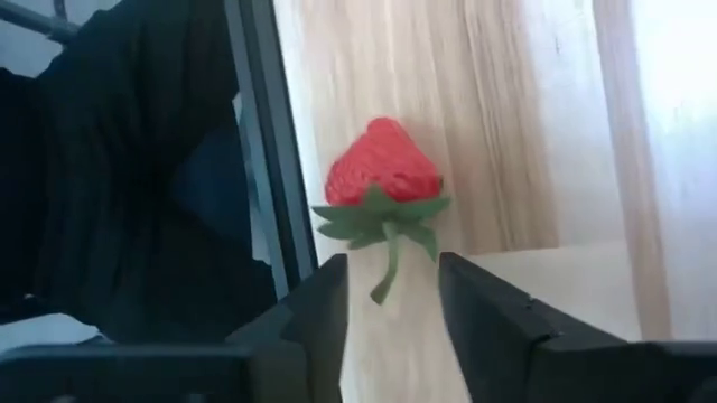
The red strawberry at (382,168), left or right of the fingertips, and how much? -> Left by 5 millimetres.
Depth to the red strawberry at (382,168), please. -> About 86 millimetres.
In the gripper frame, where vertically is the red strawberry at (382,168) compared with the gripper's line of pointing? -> Up by 33 millimetres.
